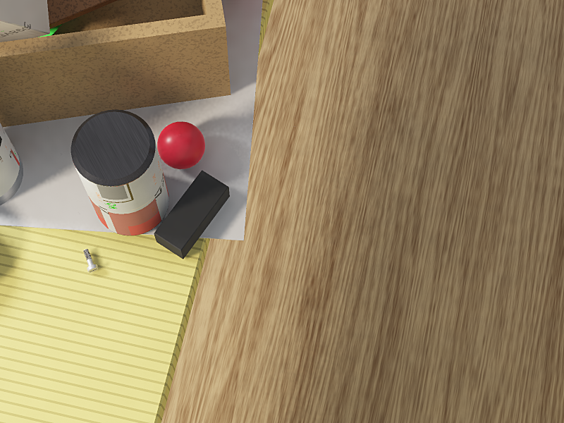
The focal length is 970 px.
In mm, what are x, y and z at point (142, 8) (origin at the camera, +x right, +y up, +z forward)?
(-135, 196, 941)

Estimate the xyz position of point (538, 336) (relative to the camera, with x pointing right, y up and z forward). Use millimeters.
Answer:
(458, -223, 1732)

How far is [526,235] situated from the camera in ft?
5.91

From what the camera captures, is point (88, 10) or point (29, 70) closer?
point (29, 70)

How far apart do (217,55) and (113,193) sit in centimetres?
16.3

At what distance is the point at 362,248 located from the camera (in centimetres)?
178.7

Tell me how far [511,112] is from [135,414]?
4.191 ft

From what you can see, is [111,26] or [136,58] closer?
[136,58]

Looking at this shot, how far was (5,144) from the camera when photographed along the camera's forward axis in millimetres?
819

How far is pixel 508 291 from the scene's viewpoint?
1761 millimetres

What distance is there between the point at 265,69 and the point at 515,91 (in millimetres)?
493

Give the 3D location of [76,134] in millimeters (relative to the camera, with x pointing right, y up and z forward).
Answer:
(-161, 61, 763)

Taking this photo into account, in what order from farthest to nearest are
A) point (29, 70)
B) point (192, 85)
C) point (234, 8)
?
point (234, 8) > point (192, 85) > point (29, 70)

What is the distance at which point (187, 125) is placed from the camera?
0.86 meters

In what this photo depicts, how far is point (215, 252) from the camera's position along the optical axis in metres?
1.78

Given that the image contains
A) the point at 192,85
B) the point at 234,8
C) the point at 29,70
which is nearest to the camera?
the point at 29,70

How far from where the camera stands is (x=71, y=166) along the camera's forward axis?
2.898ft

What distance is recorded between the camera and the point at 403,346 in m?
1.72

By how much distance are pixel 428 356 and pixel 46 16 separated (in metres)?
1.10

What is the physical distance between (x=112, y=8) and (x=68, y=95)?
0.12 m

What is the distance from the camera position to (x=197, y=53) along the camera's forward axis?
83.3 centimetres

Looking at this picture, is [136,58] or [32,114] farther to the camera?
[32,114]

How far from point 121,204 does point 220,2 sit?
18.7cm
